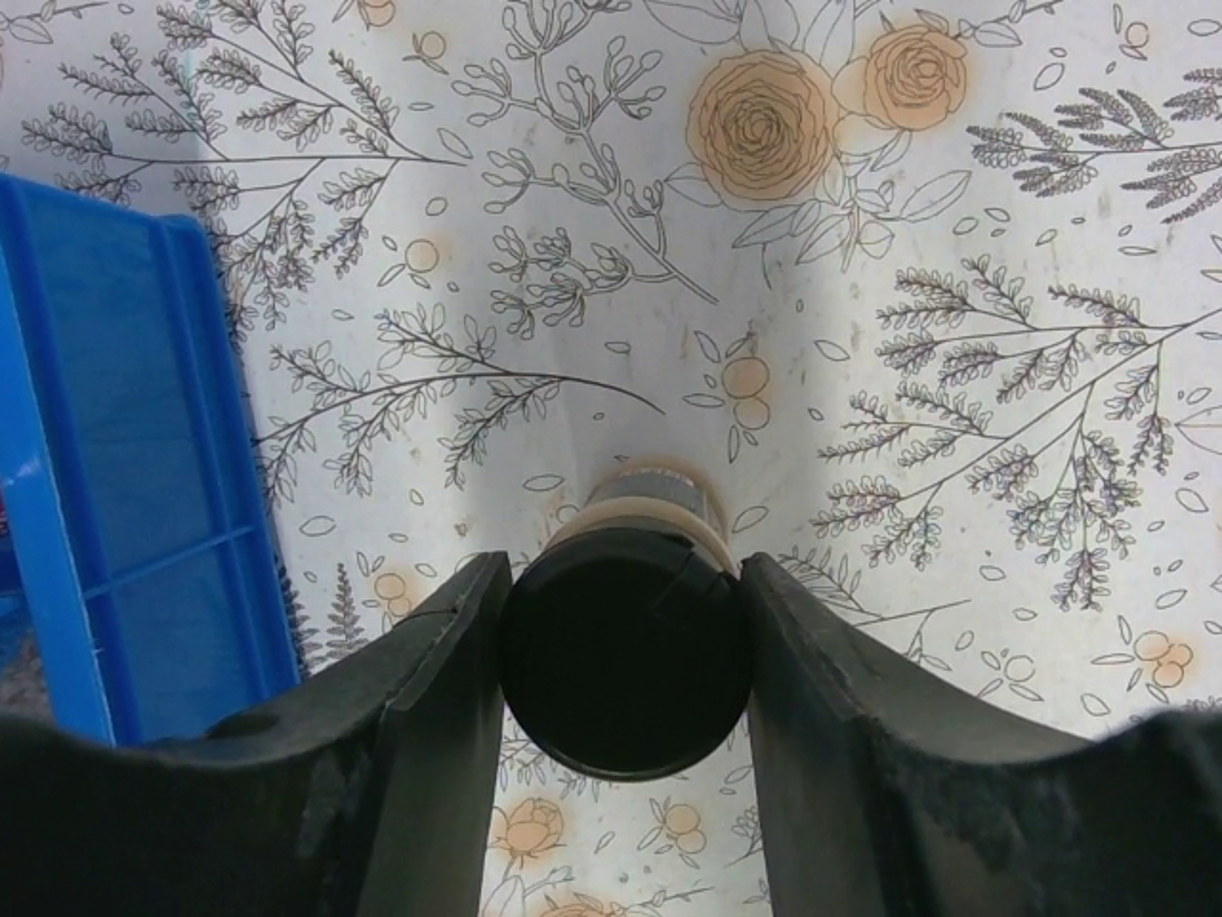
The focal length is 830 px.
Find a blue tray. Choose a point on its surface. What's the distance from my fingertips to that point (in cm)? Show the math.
Where the fingertips would meet: pixel (625, 569), depth ≈ 14.9 cm
Blue tray: pixel (73, 277), depth ≈ 17.3 cm
Forward = object depth − fingertip depth = 17.3 − 14.9 = 2.4 cm
Right of the fingertips ≈ -11.7 cm
Down from the fingertips ≈ -5.8 cm
Total distance = √(forward² + right² + down²) = √(2.4² + (-11.7)² + (-5.8)²) = 13.3 cm
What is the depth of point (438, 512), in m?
0.23
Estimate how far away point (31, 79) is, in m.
0.22
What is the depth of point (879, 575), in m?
0.23
